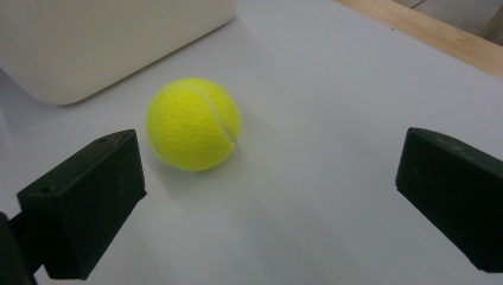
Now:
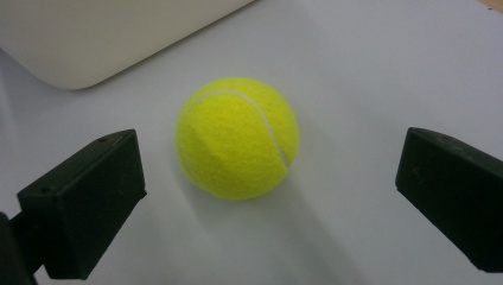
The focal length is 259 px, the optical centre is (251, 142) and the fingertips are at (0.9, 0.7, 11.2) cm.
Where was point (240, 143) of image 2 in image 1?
[191, 118]
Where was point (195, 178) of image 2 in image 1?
[161, 152]
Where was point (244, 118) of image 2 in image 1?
[194, 101]
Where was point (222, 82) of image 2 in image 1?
[179, 81]
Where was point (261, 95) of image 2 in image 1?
[206, 87]
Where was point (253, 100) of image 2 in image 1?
[200, 90]
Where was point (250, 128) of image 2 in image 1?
[198, 108]
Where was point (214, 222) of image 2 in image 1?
[181, 196]
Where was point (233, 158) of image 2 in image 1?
[186, 130]
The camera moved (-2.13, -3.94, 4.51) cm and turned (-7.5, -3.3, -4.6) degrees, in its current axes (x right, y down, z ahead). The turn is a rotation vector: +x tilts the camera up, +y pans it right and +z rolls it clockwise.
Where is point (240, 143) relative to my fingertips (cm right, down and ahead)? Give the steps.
Match in image 1: (191, 118)
Lens distortion: small
With the camera's turn undone = (191, 118) rotated by (7.5, 3.3, 4.6) degrees = (209, 79)
Parallax in y = 79 - 143 = -64 px
Pixels from centre = 79 - 142 = -63 px
Depth = (focal length × move down - pixels from centre × move ahead) / parallax = (259 × (-3.94) - (-63) × 4.51) / (-64) = (-1020.46 - (-284.13)) / (-64) = -736.33 / (-64) = 11.5 cm
Right of the camera = (x - centre x) × depth / focal length = (240 - 251) × 11.5 / 259 = -0.5 cm
Down from the camera = (y - centre y) × depth / focal length = (143 - 142) × 11.5 / 259 = 0.0 cm
Offset = (right, down, depth) - fingertips = (-0.5, 0.0, 11.5) - (0.9, 0.7, 11.2) = (-1.4, -0.7, 0.3) cm
If I closed now, would that point be between the fingertips? yes
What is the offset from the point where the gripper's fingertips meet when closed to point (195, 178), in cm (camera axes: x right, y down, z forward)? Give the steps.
Match in image 1: (161, 152)
Lens distortion: small
With the camera's turn undone = (161, 152) rotated by (7.5, 3.3, 4.6) degrees = (178, 112)
Parallax in y = 112 - 178 = -66 px
Pixels from centre = 112 - 142 = -30 px
Depth = (focal length × move down - pixels from centre × move ahead) / parallax = (259 × (-3.94) - (-30) × 4.51) / (-66) = (-1020.46 - (-135.3)) / (-66) = -885.16 / (-66) = 13.4 cm
Right of the camera = (x - centre x) × depth / focal length = (195 - 251) × 13.4 / 259 = -2.9 cm
Down from the camera = (y - centre y) × depth / focal length = (178 - 142) × 13.4 / 259 = 1.9 cm
Offset = (right, down, depth) - fingertips = (-2.9, 1.9, 13.4) - (0.9, 0.7, 11.2) = (-3.8, 1.2, 2.2) cm
If I closed now, would that point be between the fingertips? no
